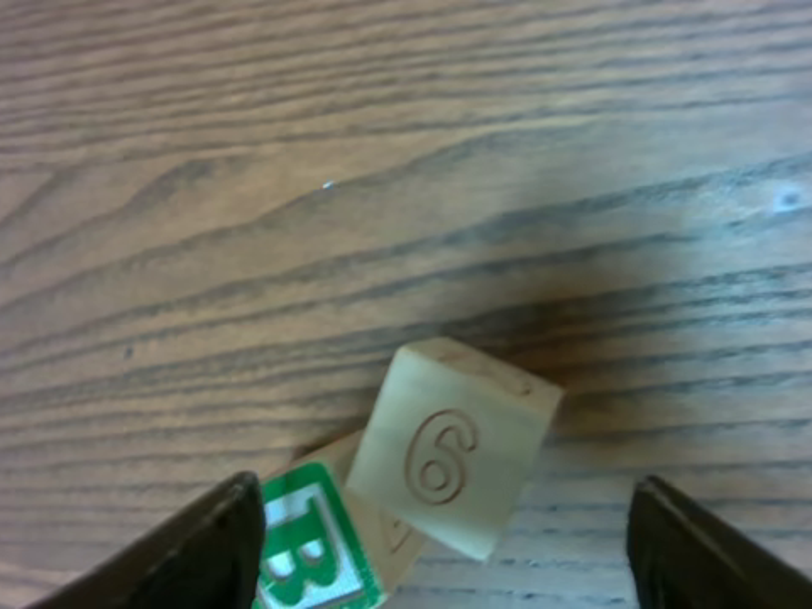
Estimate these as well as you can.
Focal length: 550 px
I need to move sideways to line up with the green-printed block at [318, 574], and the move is 2.4 centimeters left.
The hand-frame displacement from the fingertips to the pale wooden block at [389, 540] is 1.1 centimeters left, 1.9 centimeters down and 0.9 centimeters forward.
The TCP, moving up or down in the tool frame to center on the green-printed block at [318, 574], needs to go 1.9 centimeters down.
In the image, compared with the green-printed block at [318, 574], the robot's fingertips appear higher.
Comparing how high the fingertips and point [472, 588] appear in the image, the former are higher.
